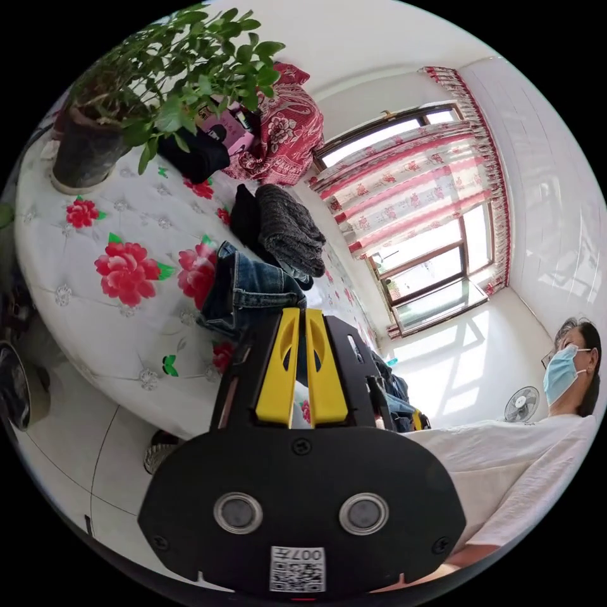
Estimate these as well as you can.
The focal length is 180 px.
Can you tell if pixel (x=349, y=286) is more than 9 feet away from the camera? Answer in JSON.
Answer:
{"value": false}
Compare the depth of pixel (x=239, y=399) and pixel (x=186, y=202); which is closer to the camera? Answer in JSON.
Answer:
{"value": "pixel (x=239, y=399)"}
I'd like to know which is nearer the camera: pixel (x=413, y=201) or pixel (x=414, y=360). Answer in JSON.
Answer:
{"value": "pixel (x=413, y=201)"}
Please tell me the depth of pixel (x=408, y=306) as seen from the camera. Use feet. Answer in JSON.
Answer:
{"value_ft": 8.2}
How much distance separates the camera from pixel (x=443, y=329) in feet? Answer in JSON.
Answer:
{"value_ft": 6.8}
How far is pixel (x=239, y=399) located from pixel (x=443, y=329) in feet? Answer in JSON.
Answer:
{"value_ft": 9.4}
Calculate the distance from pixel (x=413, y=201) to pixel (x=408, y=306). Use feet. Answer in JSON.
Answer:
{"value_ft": 5.2}
